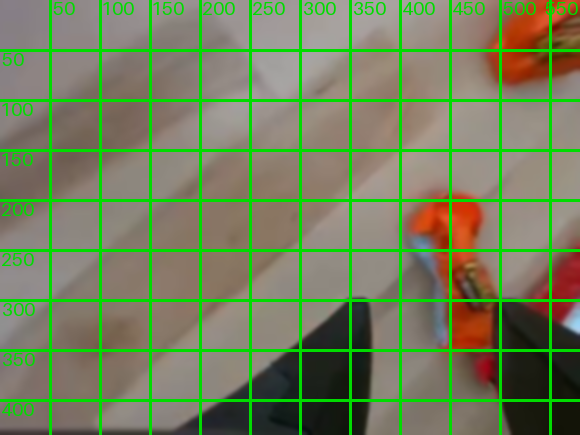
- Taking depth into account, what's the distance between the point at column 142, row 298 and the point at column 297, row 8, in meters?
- Straight line: 0.115m.
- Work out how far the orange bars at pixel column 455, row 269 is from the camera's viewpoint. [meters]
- About 0.206m.
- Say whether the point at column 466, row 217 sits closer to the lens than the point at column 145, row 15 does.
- no
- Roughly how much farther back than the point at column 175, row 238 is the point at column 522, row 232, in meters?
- The gap is 0.046m.
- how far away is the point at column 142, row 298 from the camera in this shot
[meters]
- The depth is 0.195m.
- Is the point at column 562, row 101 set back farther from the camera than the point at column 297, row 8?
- yes
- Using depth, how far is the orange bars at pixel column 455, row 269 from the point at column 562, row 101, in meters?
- Estimated: 0.100m.
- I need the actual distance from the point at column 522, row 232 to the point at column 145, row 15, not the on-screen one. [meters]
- Around 0.182m, point to point.
